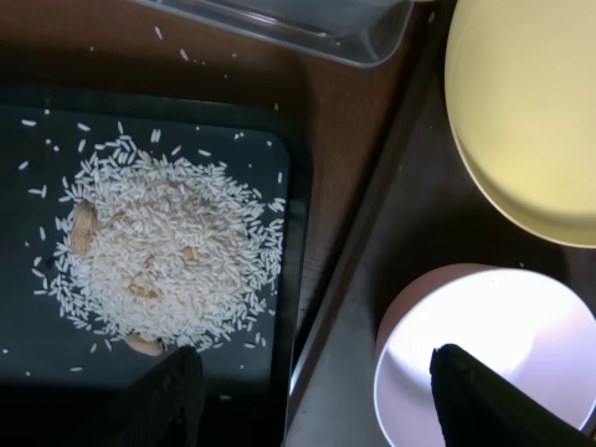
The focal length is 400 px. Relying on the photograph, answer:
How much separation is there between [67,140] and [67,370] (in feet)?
0.433

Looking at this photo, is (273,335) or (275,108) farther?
(273,335)

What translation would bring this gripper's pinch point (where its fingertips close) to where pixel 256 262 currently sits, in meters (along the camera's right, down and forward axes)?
(-0.026, -0.012, 0.133)

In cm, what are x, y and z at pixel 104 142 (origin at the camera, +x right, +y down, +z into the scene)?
(-10.0, -4.2, 21.2)

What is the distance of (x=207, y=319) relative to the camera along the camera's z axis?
23.3 centimetres

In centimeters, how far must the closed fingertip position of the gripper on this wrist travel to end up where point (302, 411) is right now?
17.5

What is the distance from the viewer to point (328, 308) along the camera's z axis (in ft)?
0.775

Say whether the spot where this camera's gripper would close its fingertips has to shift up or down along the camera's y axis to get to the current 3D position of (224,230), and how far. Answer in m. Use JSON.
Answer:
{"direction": "up", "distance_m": 0.030}

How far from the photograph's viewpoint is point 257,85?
0.212 m

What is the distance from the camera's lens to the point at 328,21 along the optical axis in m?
0.201

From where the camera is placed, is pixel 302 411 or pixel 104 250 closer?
pixel 104 250

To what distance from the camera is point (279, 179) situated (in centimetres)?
22.0

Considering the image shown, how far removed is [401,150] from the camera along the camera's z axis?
219 mm

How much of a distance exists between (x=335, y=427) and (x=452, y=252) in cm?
13.2

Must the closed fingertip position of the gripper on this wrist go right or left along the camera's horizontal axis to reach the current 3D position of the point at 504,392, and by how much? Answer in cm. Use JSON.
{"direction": "right", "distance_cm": 3.2}

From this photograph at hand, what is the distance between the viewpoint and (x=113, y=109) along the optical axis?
20.8 centimetres

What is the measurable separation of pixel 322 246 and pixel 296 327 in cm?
5.1

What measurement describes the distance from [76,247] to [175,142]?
0.079 m

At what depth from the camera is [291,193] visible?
22.1 centimetres

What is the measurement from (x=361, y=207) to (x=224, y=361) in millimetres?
122

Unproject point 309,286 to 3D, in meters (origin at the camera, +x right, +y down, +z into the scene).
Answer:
(0.007, 0.036, 0.234)

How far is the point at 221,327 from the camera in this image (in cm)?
23.6

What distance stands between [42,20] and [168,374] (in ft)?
0.676

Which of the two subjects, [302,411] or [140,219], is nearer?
[140,219]

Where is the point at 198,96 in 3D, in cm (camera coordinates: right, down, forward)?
(-5.2, -6.6, 21.1)
